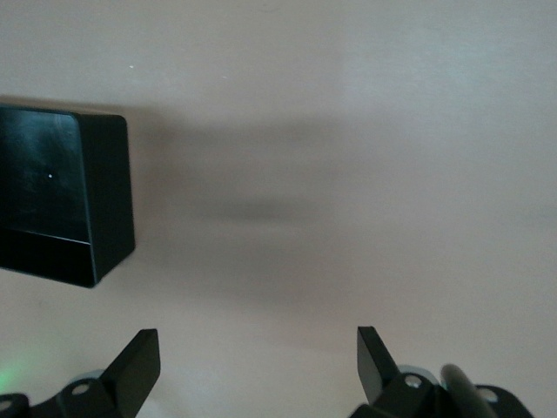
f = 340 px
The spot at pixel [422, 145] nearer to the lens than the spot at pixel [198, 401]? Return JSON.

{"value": true}

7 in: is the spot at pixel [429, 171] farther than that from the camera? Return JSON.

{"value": true}

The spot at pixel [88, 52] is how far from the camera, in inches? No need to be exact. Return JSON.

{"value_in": 19}

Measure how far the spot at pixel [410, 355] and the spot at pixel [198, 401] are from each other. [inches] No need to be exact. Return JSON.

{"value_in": 16}

